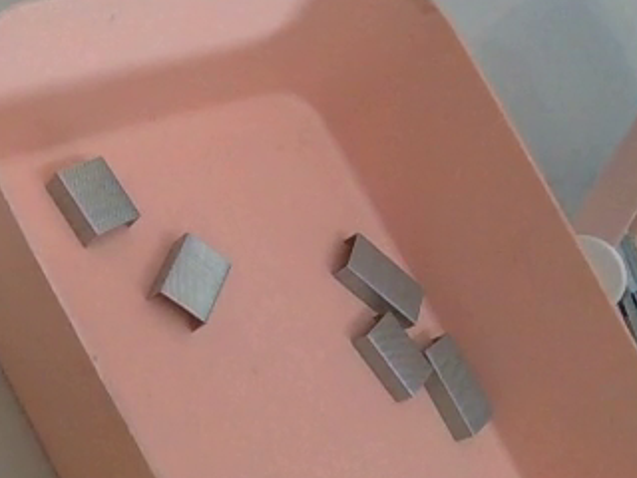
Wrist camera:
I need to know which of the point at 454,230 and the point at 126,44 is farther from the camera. the point at 454,230
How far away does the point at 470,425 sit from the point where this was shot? approx. 20.8 cm
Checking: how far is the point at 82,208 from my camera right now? approx. 15.6 cm
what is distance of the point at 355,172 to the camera approx. 22.4 cm
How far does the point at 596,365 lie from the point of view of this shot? approx. 20.7 cm
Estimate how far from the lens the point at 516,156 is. approx. 20.8 cm
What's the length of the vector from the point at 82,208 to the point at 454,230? approx. 10.6 cm
